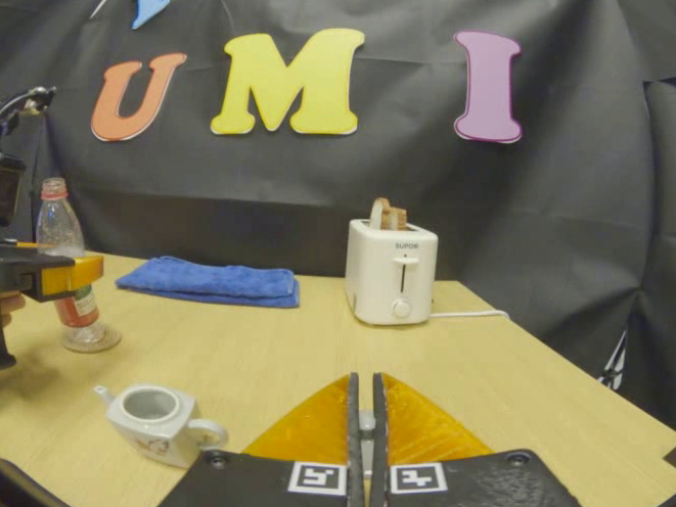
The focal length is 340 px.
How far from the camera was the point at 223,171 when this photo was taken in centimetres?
70.6

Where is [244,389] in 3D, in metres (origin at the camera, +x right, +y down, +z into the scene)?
(-0.100, 0.163, 0.309)

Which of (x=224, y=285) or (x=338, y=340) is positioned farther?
(x=224, y=285)

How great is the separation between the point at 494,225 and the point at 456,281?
0.18m

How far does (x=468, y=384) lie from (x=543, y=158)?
56.4 centimetres

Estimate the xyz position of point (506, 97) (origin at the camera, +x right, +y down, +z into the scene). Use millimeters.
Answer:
(359, -378, 564)

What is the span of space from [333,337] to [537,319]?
50.3cm

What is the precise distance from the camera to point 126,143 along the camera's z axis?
703mm

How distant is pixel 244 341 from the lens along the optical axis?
1.386 ft

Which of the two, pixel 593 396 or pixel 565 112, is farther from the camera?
pixel 565 112

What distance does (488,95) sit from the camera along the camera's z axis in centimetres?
57.3

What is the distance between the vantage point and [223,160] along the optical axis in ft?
2.31

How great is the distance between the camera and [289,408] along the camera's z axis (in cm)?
28.6

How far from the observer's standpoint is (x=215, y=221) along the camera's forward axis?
0.73m

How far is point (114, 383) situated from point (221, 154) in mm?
605

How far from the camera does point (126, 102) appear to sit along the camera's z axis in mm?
696

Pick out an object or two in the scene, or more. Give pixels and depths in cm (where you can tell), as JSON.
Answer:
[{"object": "wooden table", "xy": [284, 356], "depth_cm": 39.6}, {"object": "folded blue cloth", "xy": [209, 281], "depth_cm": 59.6}, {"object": "bottle", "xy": [59, 229]}, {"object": "white teapot", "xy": [154, 413]}, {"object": "white toaster", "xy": [392, 271], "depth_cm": 48.6}, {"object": "coaster", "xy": [92, 340]}]

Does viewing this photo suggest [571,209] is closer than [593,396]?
No
